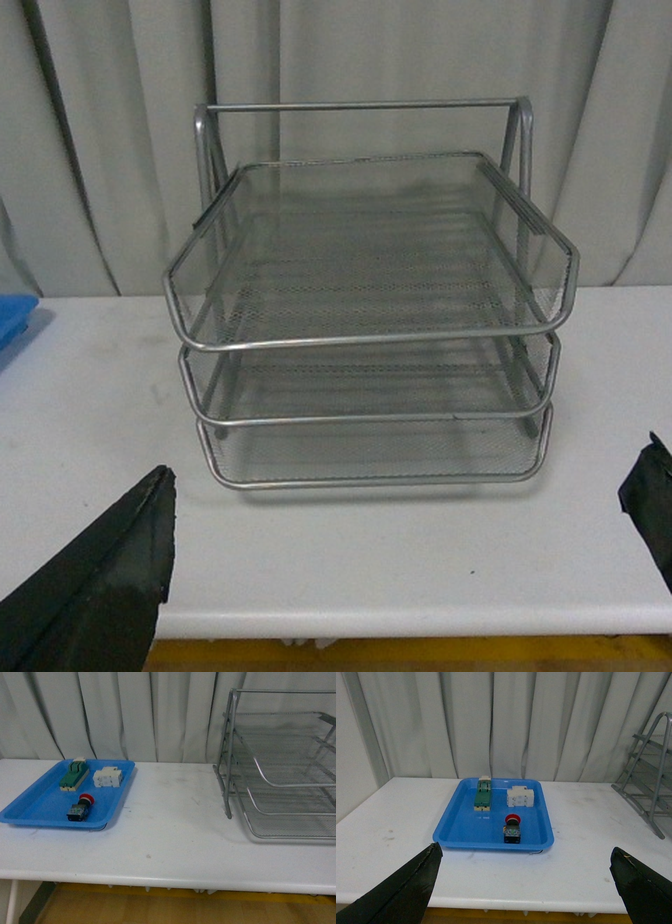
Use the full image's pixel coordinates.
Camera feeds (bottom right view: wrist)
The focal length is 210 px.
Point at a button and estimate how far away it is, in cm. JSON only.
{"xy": [513, 828], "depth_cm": 47.2}
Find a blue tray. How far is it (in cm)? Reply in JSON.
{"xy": [459, 830], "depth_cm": 51.7}
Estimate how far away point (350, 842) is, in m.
0.477
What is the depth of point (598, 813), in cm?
59.2
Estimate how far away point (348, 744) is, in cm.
56.6
